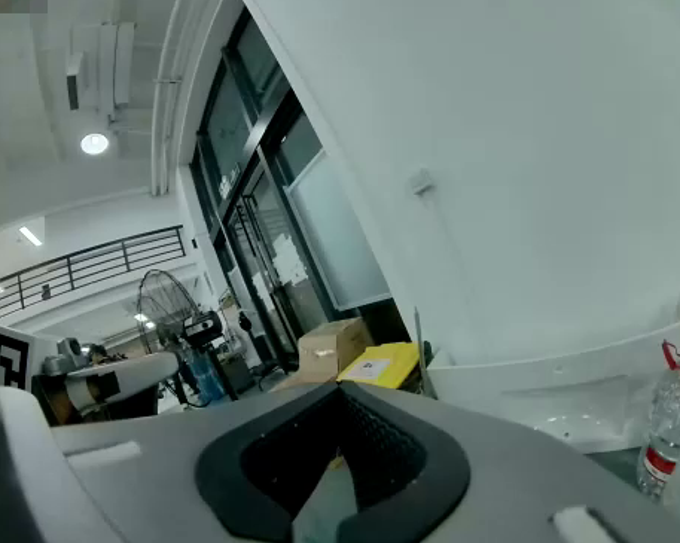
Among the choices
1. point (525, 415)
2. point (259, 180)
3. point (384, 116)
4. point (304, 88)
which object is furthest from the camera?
point (259, 180)

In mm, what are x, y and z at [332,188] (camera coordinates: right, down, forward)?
(-57, -622, 1621)

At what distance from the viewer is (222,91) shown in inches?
97.54

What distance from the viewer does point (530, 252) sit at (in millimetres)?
650

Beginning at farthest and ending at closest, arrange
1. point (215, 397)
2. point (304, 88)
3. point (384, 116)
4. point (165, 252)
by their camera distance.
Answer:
point (165, 252) → point (215, 397) → point (304, 88) → point (384, 116)

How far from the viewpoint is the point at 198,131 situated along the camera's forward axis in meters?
3.13

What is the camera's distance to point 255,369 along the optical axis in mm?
3285

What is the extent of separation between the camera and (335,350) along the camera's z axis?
1329 mm

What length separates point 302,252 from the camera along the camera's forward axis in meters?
1.96

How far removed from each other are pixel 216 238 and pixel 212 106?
7.001 ft

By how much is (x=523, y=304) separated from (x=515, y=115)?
0.68 meters

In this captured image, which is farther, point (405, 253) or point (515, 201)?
point (405, 253)

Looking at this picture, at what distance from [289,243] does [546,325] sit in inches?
79.99

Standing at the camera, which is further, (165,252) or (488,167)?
(165,252)

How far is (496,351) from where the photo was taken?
32.30 inches

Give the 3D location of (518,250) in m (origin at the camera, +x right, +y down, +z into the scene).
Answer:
(0.641, -0.078, 0.679)

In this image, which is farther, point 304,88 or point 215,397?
point 215,397

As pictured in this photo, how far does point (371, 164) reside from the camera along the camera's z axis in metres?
0.99

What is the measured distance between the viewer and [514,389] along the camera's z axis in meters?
0.61

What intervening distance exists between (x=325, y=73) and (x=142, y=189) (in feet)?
17.05

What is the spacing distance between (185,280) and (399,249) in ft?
15.17

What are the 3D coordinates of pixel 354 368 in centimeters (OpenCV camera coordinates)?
(7.2, 47.4, 104.5)

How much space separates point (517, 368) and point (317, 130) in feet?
4.66
